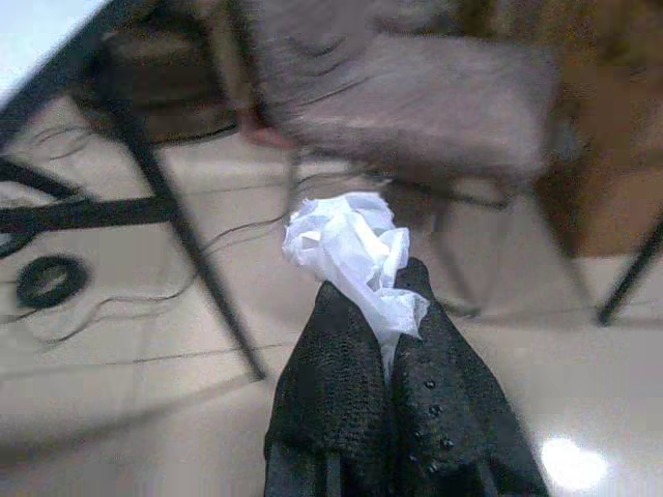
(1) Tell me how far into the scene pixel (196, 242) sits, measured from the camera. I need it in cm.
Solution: 53.1 cm
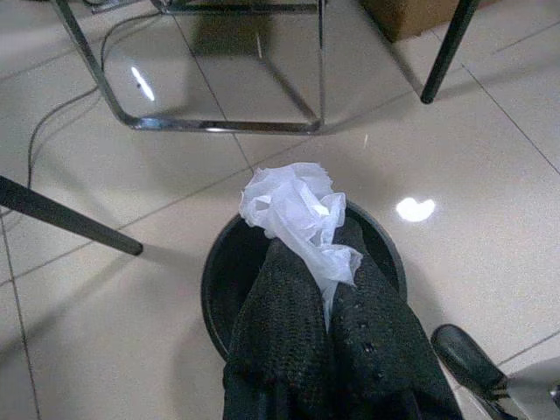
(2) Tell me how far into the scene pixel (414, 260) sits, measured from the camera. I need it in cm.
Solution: 65.1 cm
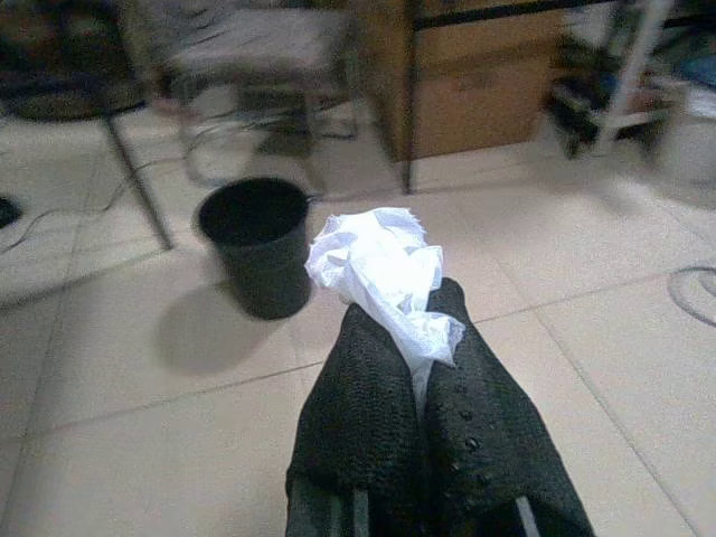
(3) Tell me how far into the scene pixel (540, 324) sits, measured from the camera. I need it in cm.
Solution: 99.5 cm
